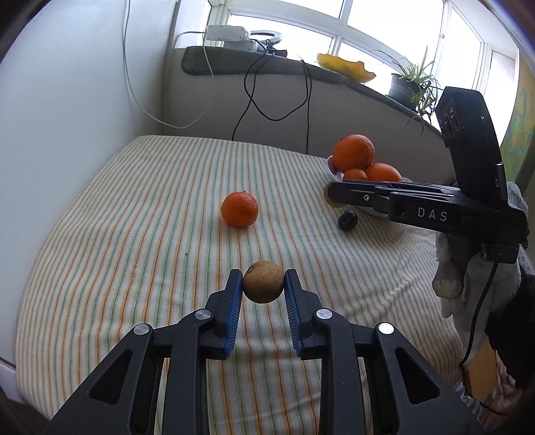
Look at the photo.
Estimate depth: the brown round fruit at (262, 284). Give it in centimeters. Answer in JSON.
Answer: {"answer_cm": 10.6}
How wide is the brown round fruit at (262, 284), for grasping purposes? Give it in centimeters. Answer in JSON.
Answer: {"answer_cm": 2.3}
